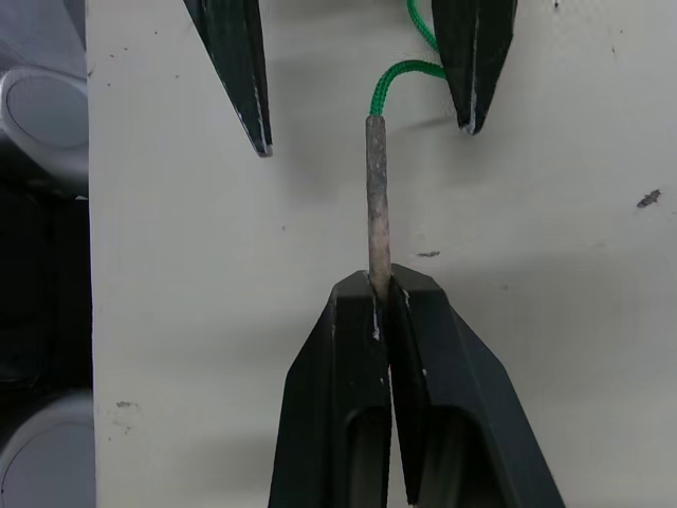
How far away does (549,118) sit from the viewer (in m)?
0.123

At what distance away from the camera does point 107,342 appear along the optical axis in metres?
0.123

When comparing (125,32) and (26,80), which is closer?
(125,32)

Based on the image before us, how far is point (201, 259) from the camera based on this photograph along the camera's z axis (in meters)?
0.126

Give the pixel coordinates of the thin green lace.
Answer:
[378,195]

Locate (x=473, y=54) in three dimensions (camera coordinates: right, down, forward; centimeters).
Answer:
(2.9, -4.2, 8.7)

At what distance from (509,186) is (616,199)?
0.097ft

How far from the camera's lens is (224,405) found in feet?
0.376

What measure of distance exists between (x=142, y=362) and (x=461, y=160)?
0.366 feet

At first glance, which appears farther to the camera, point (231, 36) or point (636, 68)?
point (636, 68)

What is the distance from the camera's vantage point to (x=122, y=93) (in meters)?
0.141

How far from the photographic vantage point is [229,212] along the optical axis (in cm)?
12.8

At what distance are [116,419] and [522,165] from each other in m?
0.138

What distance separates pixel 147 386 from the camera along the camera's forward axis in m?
0.119

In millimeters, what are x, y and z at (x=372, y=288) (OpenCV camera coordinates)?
(7, 8, 85)

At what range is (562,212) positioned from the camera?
0.116 m

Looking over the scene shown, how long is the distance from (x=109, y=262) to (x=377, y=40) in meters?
0.111

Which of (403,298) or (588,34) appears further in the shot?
(588,34)
